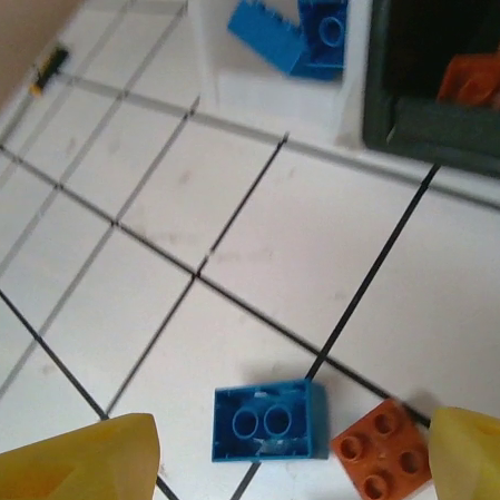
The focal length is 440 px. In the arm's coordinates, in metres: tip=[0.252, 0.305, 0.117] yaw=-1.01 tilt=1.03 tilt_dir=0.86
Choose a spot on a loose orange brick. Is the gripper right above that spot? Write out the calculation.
Loose orange brick: pixel (382, 449)
Spot straight below the gripper: (394, 463)
Offset right in the picture ~ -0.004 m
Offset up in the picture ~ 0.005 m
Picture right, in the arm's axes = (cos(yaw), sin(yaw)) = (cos(-1.01), sin(-1.01)) = (0.532, -0.847)
Picture up, in the arm's axes = (-sin(yaw), cos(yaw)) = (0.847, 0.532)
Move = offset right * picture right + offset up * picture up = -0.004 * (0.532, -0.847) + 0.005 * (0.847, 0.532) = (0.002, 0.006) m
Target = tip + move = (0.252, 0.305) + (0.002, 0.006) = (0.254, 0.311) m
Distance to move = sqrt(0.002**2 + 0.006**2) = 0.006 m
Lined up (within 0.02 m)? 0.006 < 0.02, so yes
